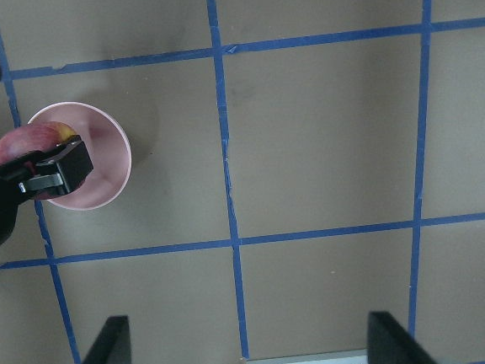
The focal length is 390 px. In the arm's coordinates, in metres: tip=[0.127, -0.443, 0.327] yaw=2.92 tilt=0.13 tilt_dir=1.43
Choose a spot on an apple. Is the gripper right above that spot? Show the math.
Apple: pixel (42, 136)
Going straight down, the gripper lands at: (226, 168)
Offset right in the image ~ -0.171 m
Offset up in the image ~ 0.056 m
Image right, in the arm's axes = (cos(yaw), sin(yaw)) = (cos(2.92), sin(2.92)) = (-0.976, 0.220)
Image up, in the arm's axes = (-sin(yaw), cos(yaw)) = (-0.220, -0.976)
Move = offset right * image right + offset up * image up = -0.171 * (-0.976, 0.220) + 0.056 * (-0.220, -0.976) = (0.155, -0.092) m
New position = tip + move = (0.127, -0.443) + (0.155, -0.092) = (0.282, -0.535) m
Distance to move = sqrt(0.155**2 + (-0.092)**2) = 0.180 m
Lined up (within 0.02 m)? 0.180 >= 0.02, so no
